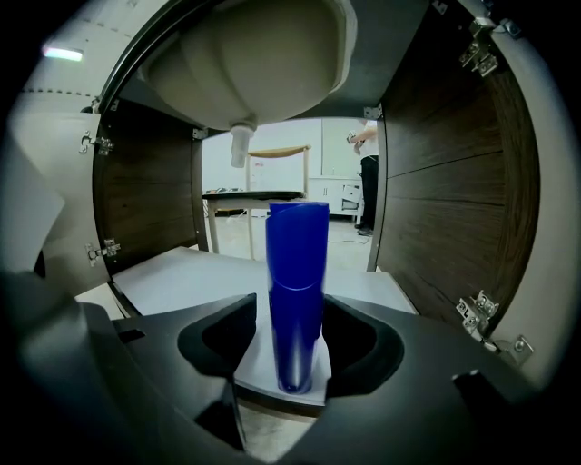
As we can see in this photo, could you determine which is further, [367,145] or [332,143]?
[332,143]

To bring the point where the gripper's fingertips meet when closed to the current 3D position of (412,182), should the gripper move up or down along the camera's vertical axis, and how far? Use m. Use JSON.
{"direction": "up", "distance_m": 0.155}

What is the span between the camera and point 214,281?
291mm

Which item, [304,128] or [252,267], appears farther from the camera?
[304,128]

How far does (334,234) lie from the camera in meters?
1.61

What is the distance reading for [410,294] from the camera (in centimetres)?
20.4

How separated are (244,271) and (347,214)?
224.5cm

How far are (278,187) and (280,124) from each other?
1492 mm

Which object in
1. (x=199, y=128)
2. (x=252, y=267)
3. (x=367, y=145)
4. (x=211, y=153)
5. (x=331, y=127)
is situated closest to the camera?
(x=252, y=267)

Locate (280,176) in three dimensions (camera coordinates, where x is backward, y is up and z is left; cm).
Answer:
(-295.5, 121.3, 20.8)

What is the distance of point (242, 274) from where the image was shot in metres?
0.33

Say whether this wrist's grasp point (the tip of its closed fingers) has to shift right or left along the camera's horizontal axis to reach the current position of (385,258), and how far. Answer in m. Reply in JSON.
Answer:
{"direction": "right", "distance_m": 0.283}

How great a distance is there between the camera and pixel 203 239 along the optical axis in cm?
59.0

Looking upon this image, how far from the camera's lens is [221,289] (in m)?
0.27

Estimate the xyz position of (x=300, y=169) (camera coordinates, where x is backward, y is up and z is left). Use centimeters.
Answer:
(-280.8, 132.2, -21.2)

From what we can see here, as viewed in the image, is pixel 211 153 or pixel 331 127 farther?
pixel 211 153

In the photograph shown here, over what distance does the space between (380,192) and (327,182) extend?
196.6 cm

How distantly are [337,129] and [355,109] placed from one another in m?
2.82

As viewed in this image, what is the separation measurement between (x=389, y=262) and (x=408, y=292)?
0.376ft

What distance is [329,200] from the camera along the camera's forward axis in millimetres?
2276

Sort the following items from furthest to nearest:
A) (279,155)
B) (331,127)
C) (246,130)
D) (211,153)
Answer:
1. (211,153)
2. (331,127)
3. (279,155)
4. (246,130)

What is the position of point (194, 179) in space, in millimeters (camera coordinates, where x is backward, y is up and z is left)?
(-512, 226, 421)

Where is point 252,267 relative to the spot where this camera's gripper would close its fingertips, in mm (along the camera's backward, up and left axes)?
(-258, -49, 96)

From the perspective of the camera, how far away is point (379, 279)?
289 mm

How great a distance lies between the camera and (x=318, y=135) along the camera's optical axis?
2544mm

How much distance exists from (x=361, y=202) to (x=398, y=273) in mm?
2166

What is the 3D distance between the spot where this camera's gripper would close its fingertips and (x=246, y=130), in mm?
338
